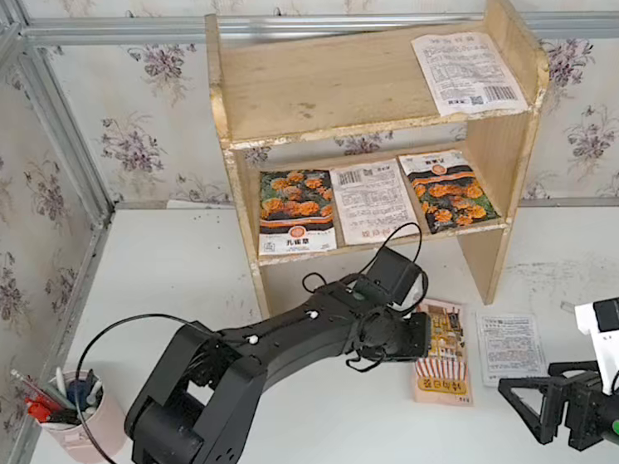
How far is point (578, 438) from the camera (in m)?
0.579
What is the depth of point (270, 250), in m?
0.874
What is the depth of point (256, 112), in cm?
73.5
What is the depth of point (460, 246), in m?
1.166
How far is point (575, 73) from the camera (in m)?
1.071
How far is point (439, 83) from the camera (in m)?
0.766
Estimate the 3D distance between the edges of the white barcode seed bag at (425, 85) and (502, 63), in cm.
11.1
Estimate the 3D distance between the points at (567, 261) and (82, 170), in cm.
94.3
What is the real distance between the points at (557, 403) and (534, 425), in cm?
3.8
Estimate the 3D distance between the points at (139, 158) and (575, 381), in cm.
93.8
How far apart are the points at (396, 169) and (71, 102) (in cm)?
59.5
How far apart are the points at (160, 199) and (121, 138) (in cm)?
15.3
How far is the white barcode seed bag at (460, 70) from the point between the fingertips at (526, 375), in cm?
39.3
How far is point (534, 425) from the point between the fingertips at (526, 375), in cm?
9.1
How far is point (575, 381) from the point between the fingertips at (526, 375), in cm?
10.1
